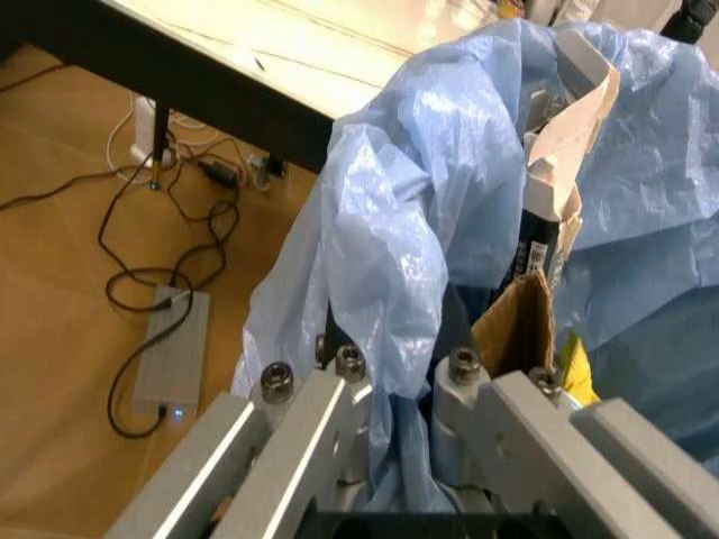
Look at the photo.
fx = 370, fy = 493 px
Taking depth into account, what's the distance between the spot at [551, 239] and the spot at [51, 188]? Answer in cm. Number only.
127.4
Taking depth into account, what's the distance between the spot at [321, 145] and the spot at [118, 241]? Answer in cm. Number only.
98.2
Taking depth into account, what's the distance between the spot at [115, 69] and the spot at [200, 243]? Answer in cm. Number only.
93.9
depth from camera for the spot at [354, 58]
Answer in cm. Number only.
28.9
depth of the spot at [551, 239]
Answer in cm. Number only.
15.5
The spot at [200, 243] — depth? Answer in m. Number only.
1.122
